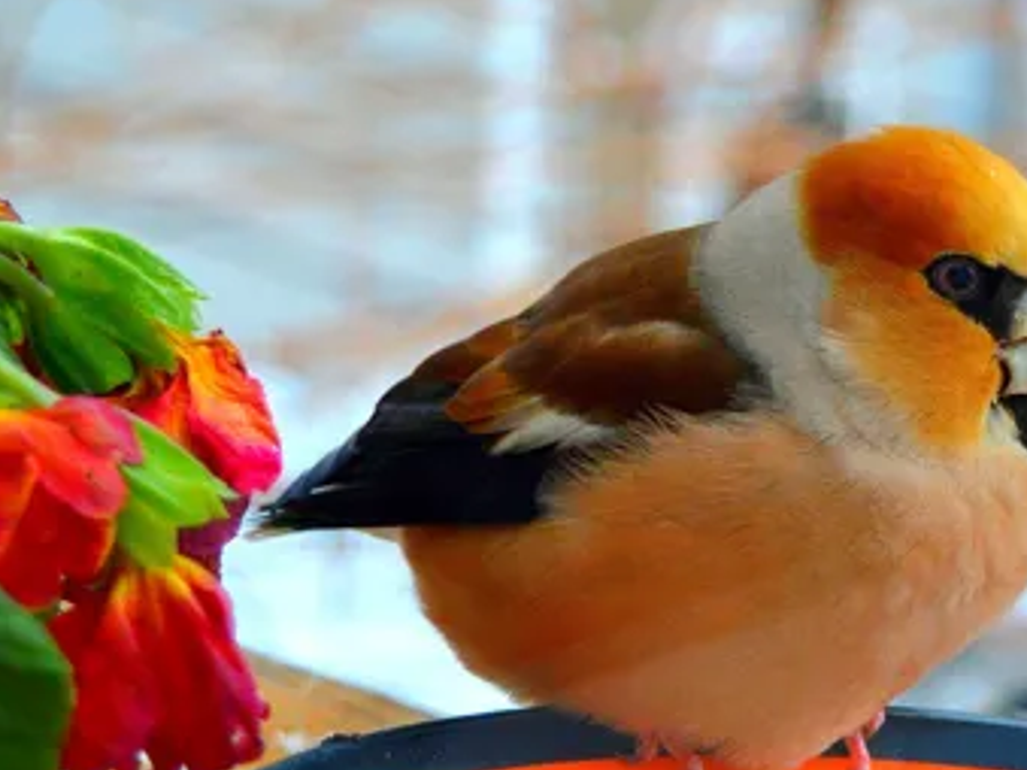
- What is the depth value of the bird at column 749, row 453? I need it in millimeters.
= 544
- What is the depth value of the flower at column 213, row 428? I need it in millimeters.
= 430
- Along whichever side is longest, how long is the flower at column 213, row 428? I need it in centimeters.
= 3.1
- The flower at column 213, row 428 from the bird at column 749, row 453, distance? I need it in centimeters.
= 13.4
